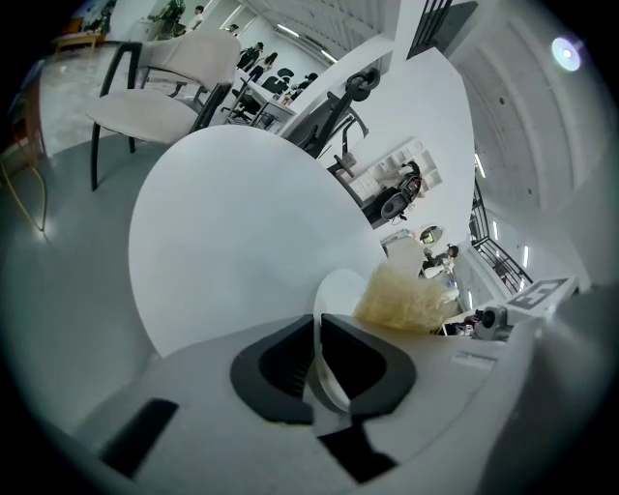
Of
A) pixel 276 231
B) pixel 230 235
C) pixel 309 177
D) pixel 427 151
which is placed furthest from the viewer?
pixel 427 151

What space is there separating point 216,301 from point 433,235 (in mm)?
4116

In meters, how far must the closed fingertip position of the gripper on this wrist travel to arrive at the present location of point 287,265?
0.056

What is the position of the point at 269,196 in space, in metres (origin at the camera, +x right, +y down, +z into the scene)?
(-0.055, -0.058, 0.165)

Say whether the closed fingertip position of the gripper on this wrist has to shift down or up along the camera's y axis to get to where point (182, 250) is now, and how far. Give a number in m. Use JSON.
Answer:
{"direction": "up", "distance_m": 0.050}

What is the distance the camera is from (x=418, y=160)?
2.220 metres

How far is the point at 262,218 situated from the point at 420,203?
350.3 cm

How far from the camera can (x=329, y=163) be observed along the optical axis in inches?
71.67

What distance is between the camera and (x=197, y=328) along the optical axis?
0.061 m

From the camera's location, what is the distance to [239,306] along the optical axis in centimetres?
8.7

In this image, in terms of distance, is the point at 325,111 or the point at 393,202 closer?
the point at 325,111

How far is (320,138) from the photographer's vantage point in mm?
661

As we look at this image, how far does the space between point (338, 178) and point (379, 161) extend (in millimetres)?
2460

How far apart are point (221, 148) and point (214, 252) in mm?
136

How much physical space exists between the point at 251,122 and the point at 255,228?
6.793 feet

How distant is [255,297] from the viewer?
10.0 cm

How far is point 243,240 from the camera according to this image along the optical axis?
0.371 feet

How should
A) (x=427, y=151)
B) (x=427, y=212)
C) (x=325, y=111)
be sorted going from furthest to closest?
(x=427, y=212)
(x=427, y=151)
(x=325, y=111)

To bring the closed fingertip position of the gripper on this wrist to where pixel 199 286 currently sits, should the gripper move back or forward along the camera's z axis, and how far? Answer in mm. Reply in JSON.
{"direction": "back", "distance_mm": 37}

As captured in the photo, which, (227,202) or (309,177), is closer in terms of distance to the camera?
(227,202)

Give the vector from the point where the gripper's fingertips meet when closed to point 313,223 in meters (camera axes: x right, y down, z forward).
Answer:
(-0.010, -0.084, 0.095)

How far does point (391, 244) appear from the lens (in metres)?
0.821

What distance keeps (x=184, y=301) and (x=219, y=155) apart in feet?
0.502

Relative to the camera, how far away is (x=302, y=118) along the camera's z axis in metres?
1.834

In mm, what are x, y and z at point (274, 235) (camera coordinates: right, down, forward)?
(-41, -10, 142)

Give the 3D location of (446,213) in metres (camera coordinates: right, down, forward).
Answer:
(2.932, -0.727, 2.588)

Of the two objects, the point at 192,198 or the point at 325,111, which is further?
the point at 325,111
